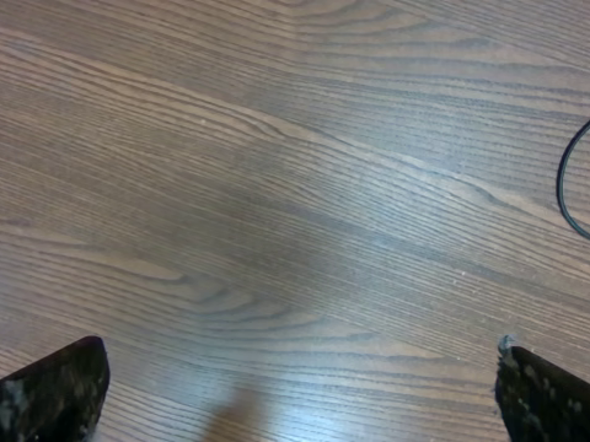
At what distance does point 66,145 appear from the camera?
0.37 m

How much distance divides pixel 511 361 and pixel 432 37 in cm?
33.2

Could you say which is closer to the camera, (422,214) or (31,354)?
(422,214)

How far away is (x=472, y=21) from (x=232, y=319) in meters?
0.34

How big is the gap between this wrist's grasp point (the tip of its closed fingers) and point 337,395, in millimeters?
310

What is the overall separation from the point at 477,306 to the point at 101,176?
0.37 meters

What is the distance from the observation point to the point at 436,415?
370mm

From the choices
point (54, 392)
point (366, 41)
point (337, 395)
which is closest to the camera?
point (54, 392)

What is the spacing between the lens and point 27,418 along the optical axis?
70 millimetres

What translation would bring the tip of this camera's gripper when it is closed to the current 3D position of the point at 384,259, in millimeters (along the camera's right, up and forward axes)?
(79, -2, 267)

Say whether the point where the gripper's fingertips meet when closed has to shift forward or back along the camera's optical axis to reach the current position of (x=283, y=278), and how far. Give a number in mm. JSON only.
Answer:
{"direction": "forward", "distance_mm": 273}

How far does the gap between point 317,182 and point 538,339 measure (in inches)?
9.92

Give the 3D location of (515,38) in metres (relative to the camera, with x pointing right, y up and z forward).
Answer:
(0.195, 0.161, 0.344)

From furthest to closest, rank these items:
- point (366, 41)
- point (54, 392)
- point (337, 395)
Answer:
point (337, 395), point (366, 41), point (54, 392)

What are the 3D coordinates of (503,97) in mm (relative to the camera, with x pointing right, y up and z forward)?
(186, 110, 348)

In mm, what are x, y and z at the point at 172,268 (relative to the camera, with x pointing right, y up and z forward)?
(-113, -44, 373)

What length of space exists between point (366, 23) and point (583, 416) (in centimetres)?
35.2

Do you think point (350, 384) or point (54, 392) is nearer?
point (54, 392)

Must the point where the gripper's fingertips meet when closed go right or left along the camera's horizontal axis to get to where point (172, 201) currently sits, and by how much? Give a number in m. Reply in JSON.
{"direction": "left", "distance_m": 0.114}

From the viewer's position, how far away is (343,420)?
37.5 cm

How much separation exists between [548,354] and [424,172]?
0.677 ft

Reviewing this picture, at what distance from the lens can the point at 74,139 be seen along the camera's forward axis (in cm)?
37.0

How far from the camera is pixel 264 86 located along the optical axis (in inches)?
14.10

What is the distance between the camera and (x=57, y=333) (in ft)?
1.26

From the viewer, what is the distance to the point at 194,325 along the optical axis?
0.38m

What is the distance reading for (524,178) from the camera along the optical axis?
35.1 centimetres

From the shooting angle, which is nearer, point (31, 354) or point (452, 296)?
point (452, 296)
